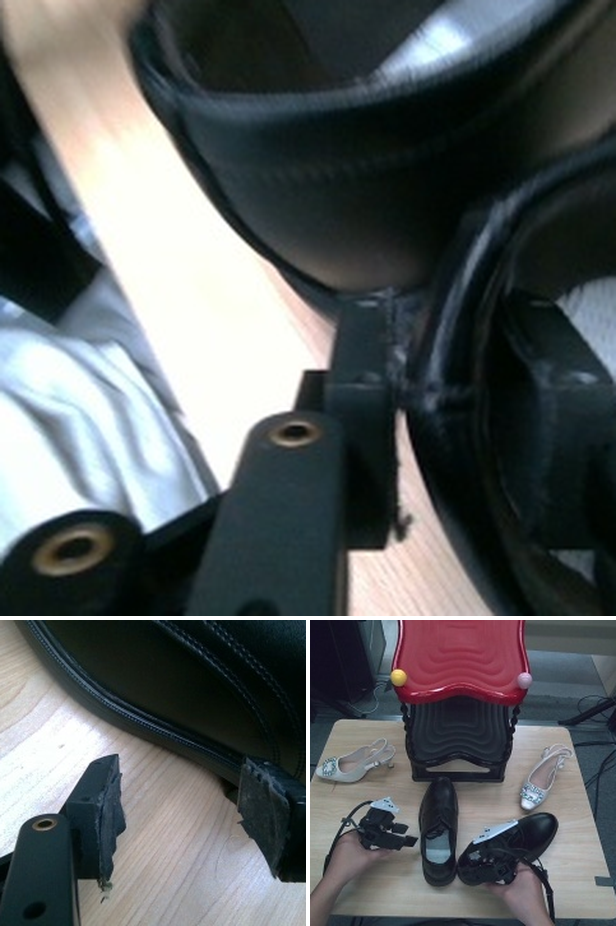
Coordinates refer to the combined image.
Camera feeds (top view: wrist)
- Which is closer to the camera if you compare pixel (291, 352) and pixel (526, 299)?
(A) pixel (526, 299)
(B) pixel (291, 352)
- A
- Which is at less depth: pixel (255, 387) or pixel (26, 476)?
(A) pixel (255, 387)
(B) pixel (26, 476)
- A
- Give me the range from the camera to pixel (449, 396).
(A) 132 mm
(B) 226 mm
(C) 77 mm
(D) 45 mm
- C
